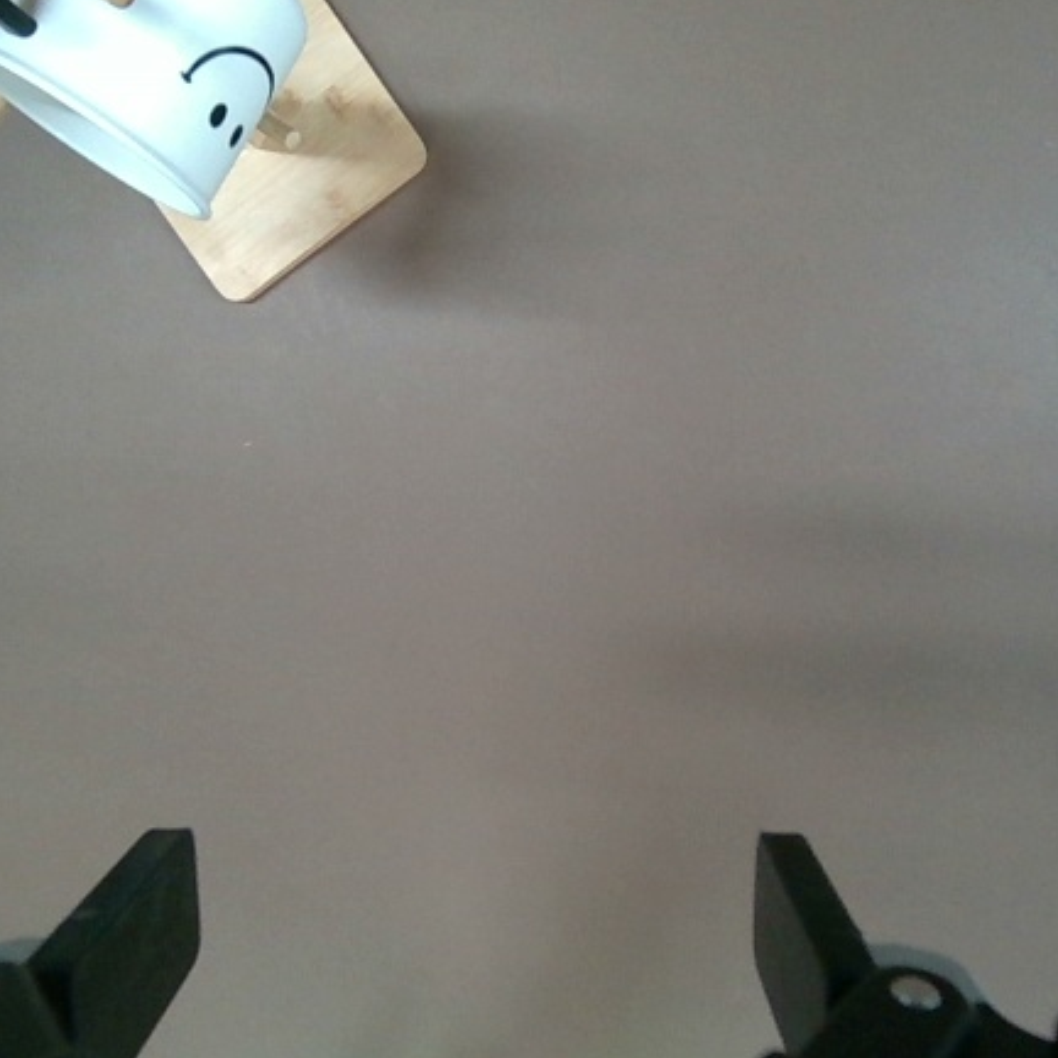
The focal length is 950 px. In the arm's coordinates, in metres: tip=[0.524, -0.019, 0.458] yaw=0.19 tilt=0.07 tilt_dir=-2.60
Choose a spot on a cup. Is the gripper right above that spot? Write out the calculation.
Cup: pixel (155, 86)
Going straight down, the gripper lands at: (568, 539)
Offset right in the picture ≈ -0.125 m
Offset up in the picture ≈ 0.194 m
Picture right, in the arm's axes = (cos(yaw), sin(yaw)) = (cos(0.19), sin(0.19)) = (0.982, 0.189)
Picture up, in the arm's axes = (-sin(yaw), cos(yaw)) = (-0.189, 0.982)
Move = offset right × picture right + offset up × picture up = -0.125 × (0.982, 0.189) + 0.194 × (-0.189, 0.982) = (-0.159, 0.167) m
Target = tip + move = (0.524, -0.019) + (-0.159, 0.167) = (0.365, 0.148) m
Distance to move = √((-0.159)² + 0.167²) = 0.231 m
Lined up (within 0.02 m)? 0.231 ≥ 0.02, so no
